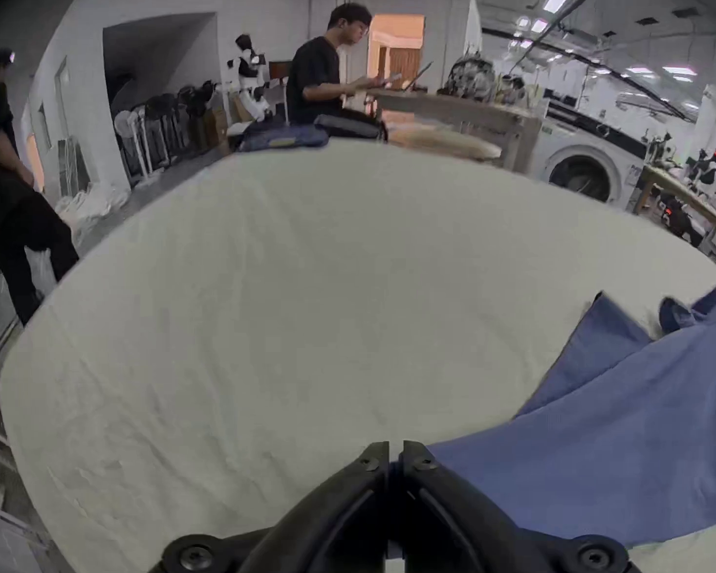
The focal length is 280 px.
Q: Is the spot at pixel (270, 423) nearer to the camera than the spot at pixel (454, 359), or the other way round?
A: the spot at pixel (270, 423)
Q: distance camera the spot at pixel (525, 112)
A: 105cm
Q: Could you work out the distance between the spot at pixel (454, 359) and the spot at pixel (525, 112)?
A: 143cm
